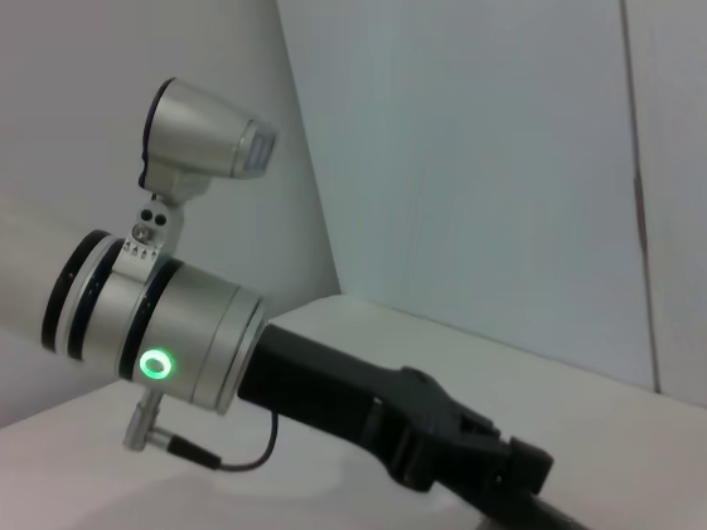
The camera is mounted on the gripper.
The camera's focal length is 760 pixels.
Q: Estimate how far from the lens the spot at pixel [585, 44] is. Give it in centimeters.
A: 53 cm
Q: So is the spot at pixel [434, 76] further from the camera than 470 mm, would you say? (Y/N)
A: Y
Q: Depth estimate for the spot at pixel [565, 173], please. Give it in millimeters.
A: 576 mm
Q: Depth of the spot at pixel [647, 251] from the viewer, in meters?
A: 0.54 m
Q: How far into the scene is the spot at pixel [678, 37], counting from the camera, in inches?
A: 19 in
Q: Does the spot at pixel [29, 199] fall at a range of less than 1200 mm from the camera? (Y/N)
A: Y
